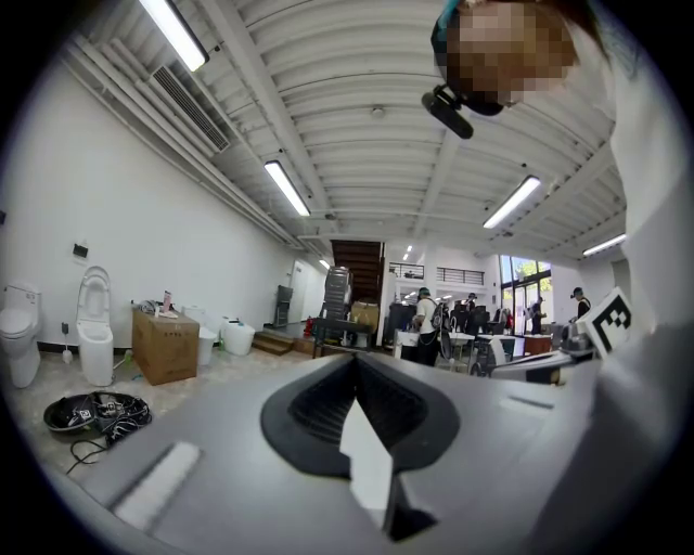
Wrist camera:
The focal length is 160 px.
Estimate the camera's range to pixel (313, 278). A rough figure will do.
=> approx. 16 feet
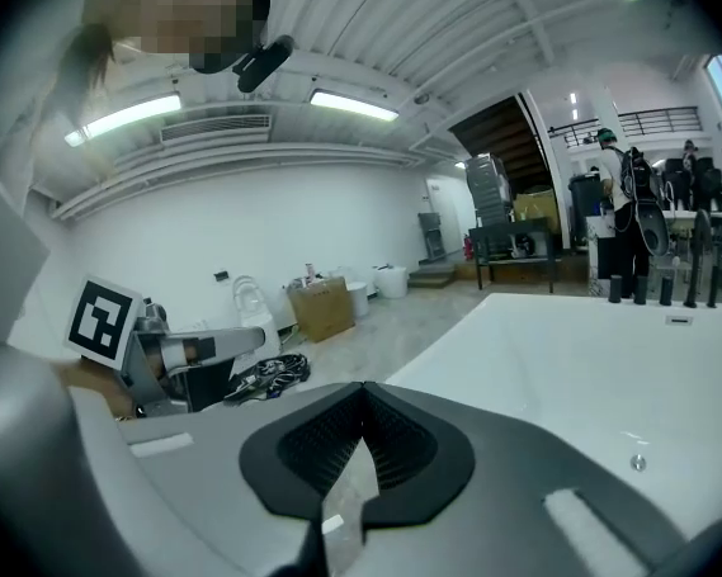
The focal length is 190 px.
Estimate the camera's range to pixel (241, 232). A rough figure will do.
=> approx. 7 feet
